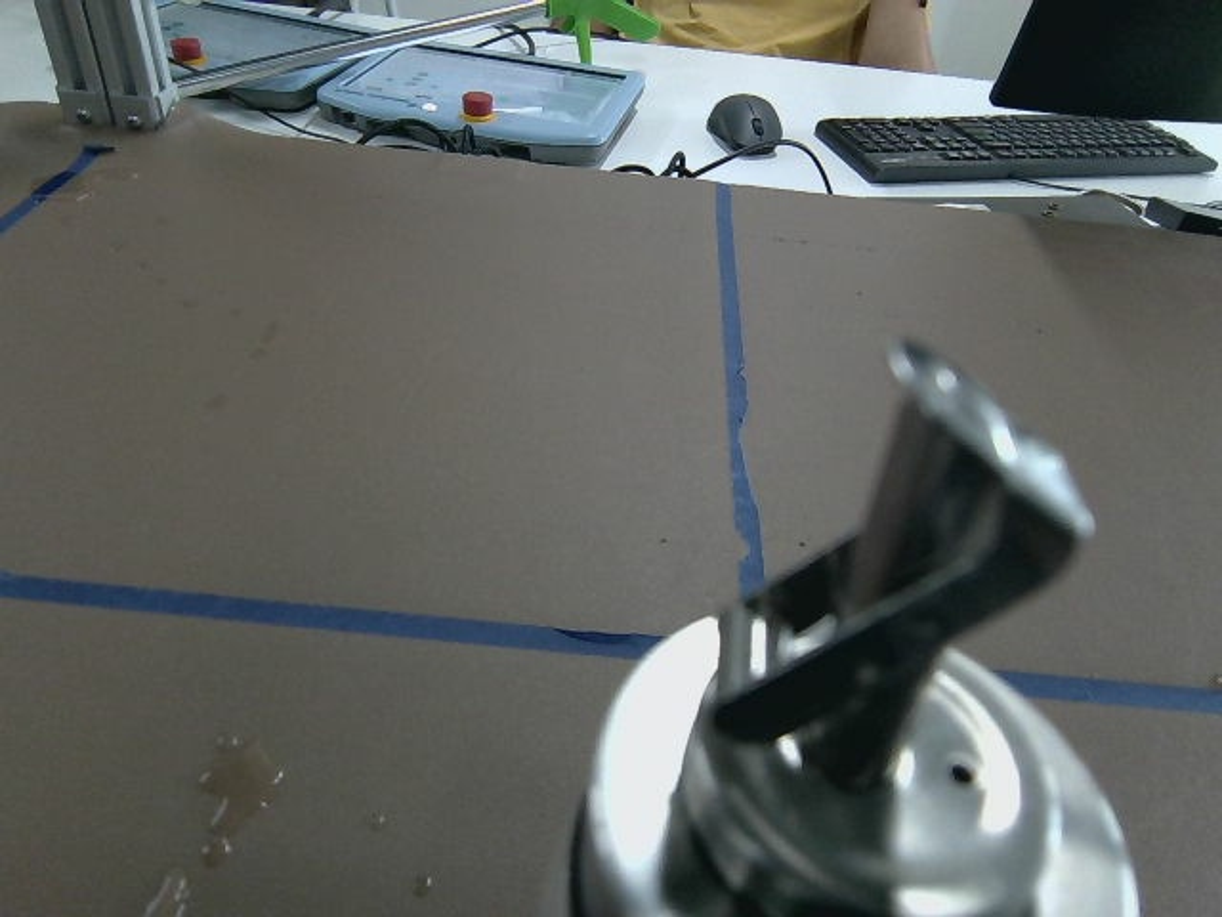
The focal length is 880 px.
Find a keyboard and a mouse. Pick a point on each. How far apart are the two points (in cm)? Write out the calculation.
Keyboard: pixel (982, 148), depth ≈ 95.1 cm
Mouse: pixel (745, 119), depth ≈ 93.4 cm
Difference in the image plane ≈ 25.9 cm
Depth difference = 95.1 - 93.4 = 1.7 cm
Total distance = √(difference in the image plane² + depth difference²) = √(25.9² + 1.7²) = 26.0 cm
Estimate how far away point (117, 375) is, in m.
0.390
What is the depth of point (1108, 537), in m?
0.367
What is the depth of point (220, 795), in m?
0.249
